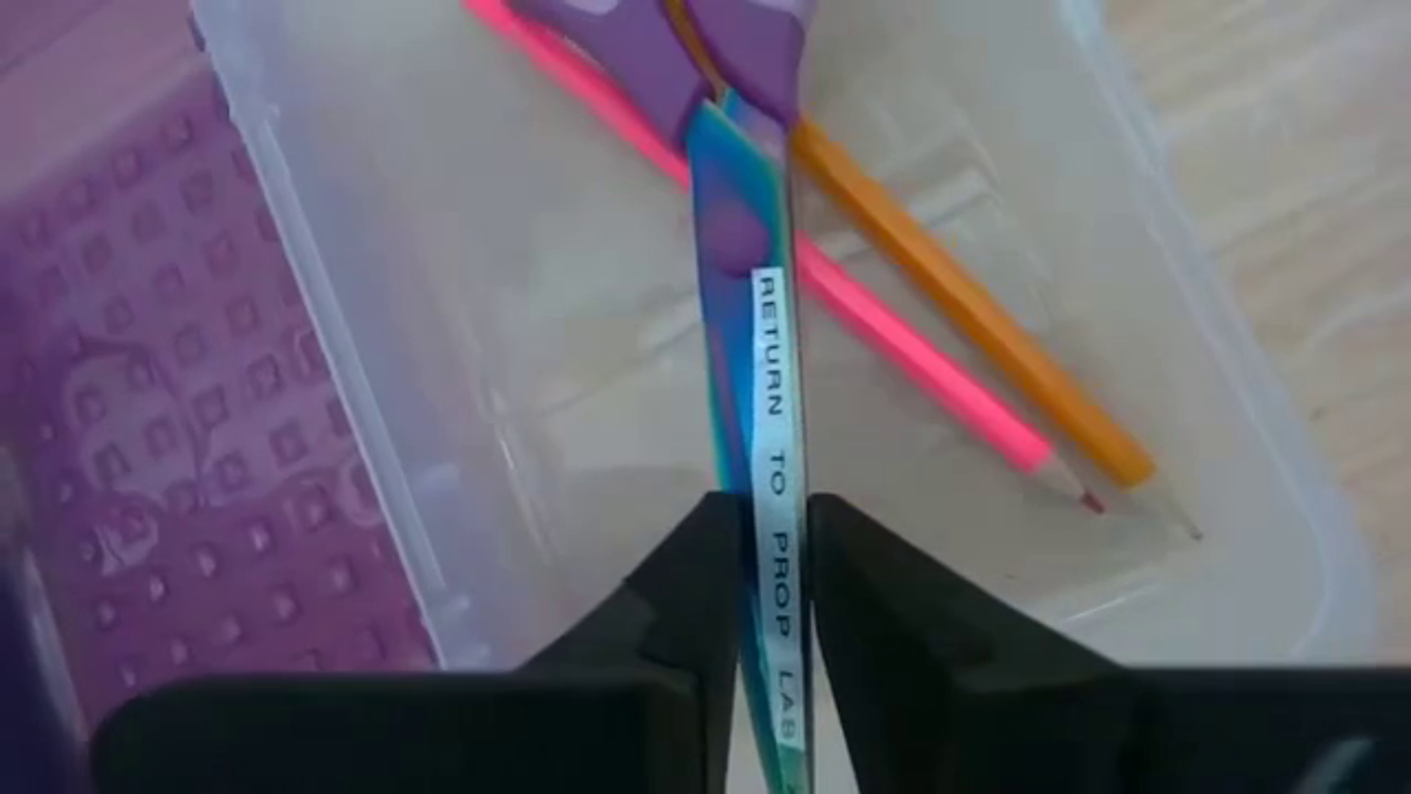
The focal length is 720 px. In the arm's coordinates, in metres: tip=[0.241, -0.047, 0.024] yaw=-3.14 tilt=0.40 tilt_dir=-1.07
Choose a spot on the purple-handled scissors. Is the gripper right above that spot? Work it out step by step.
Purple-handled scissors: pixel (750, 331)
Where the gripper would land: (777, 527)
Offset right in the image ≈ -0.004 m
Offset up in the image ≈ 0.030 m
Image right, in the arm's axes = (cos(yaw), sin(yaw)) = (cos(-3.14), sin(-3.14)) = (-1.000, -0.002)
Image up, in the arm's axes = (-sin(yaw), cos(yaw)) = (0.002, -1.000)
Move = offset right * image right + offset up * image up = -0.004 * (-1.000, -0.002) + 0.030 * (0.002, -1.000) = (0.004, -0.030) m
New position = tip + move = (0.241, -0.047) + (0.004, -0.030) = (0.245, -0.077) m
Length of the move = sqrt(0.004^2 + (-0.030)^2) = 0.030 m
Lined up (within 0.02 m)? 0.030 >= 0.02, so no
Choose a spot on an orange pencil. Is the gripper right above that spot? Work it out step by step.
Orange pencil: pixel (968, 309)
Where the gripper would land: (777, 527)
Offset right in the image ≈ 0.033 m
Offset up in the image ≈ 0.037 m
Image right, in the arm's axes = (cos(yaw), sin(yaw)) = (cos(-3.14), sin(-3.14)) = (-1.000, -0.002)
Image up, in the arm's axes = (-sin(yaw), cos(yaw)) = (0.002, -1.000)
Move = offset right * image right + offset up * image up = 0.033 * (-1.000, -0.002) + 0.037 * (0.002, -1.000) = (-0.033, -0.037) m
New position = tip + move = (0.241, -0.047) + (-0.033, -0.037) = (0.208, -0.084) m
Length of the move = sqrt((-0.033)^2 + (-0.037)^2) = 0.050 m
Lined up (within 0.02 m)? 0.050 >= 0.02, so no
